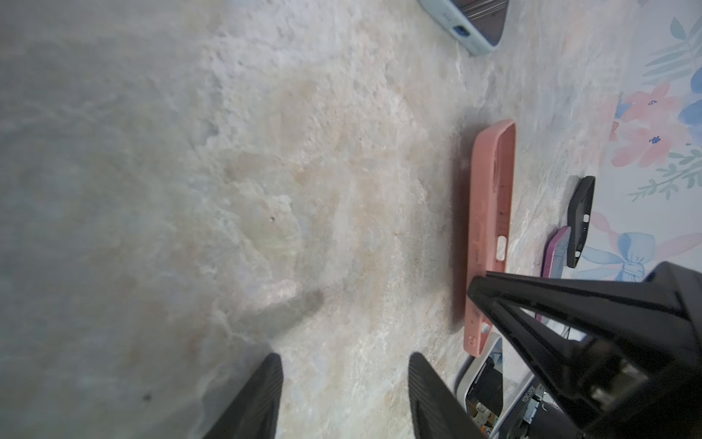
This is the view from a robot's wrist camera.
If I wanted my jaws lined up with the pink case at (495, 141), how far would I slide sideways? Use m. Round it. right: 0.08 m
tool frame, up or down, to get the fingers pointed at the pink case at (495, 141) up
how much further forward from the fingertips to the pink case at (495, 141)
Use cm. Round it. 7 cm
